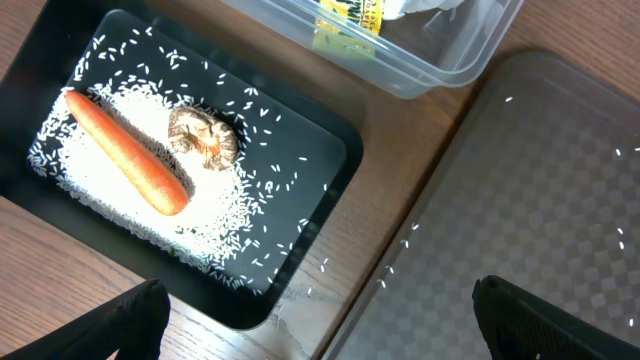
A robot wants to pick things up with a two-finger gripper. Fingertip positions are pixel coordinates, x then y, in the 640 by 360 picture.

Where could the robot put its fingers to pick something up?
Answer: [[114, 169], [151, 132]]

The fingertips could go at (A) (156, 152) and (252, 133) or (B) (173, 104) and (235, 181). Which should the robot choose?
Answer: B

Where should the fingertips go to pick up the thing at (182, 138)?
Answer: [[199, 179], [216, 103]]

